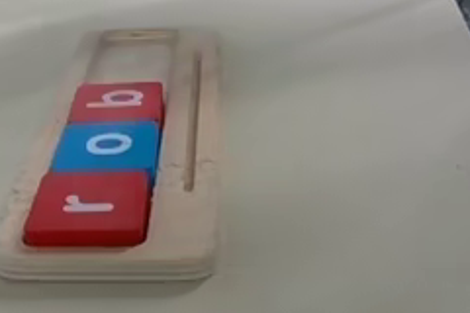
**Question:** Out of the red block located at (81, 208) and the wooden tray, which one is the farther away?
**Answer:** the wooden tray

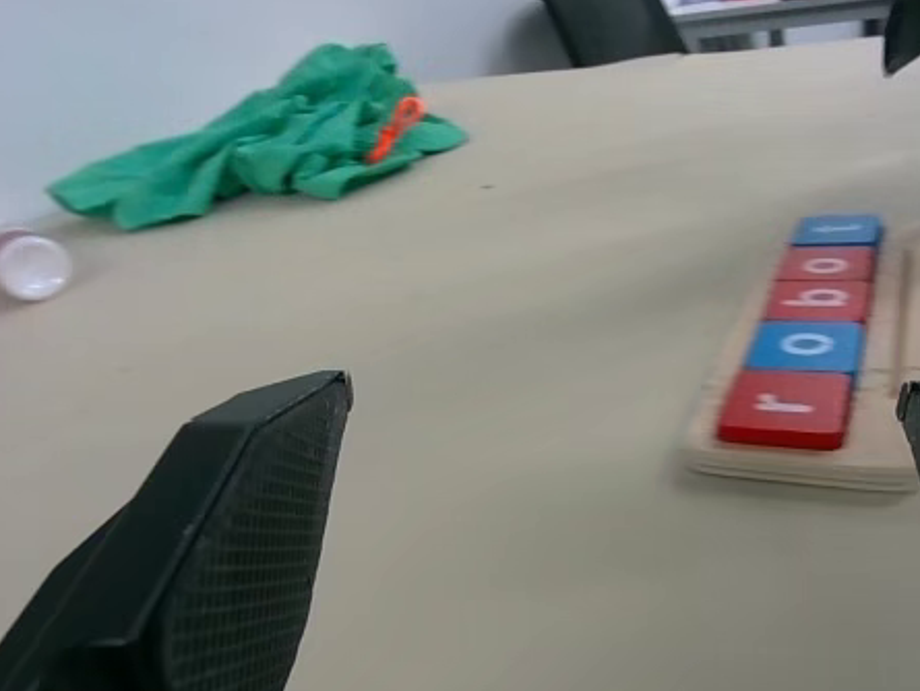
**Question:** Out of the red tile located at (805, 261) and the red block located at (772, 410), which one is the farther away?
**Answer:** the red tile

